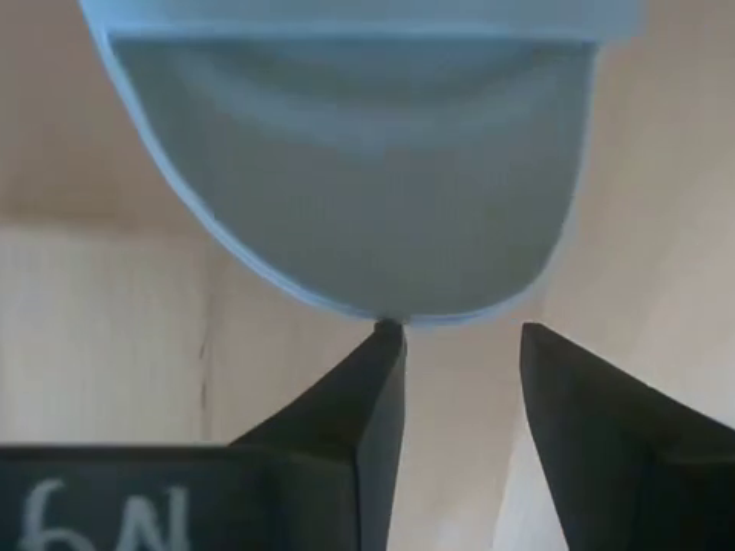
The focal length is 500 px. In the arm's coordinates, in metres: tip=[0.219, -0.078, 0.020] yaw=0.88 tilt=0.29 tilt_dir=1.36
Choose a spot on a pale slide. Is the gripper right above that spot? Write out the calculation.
Pale slide: pixel (365, 169)
Spot straight below the gripper: (424, 323)
Offset right in the image ≈ -0.015 m
Offset up in the image ≈ 0.041 m
Image right, in the arm's axes = (cos(yaw), sin(yaw)) = (cos(0.88), sin(0.88)) = (0.637, 0.771)
Image up, in the arm's axes = (-sin(yaw), cos(yaw)) = (-0.771, 0.637)
Move = offset right · image right + offset up · image up = -0.015 · (0.637, 0.771) + 0.041 · (-0.771, 0.637) = (-0.041, 0.015) m
Target = tip + move = (0.219, -0.078) + (-0.041, 0.015) = (0.178, -0.063) m
Length of the move = √((-0.041)² + 0.015²) = 0.044 m
Lined up (within 0.02 m)? 0.044 ≥ 0.02, so no
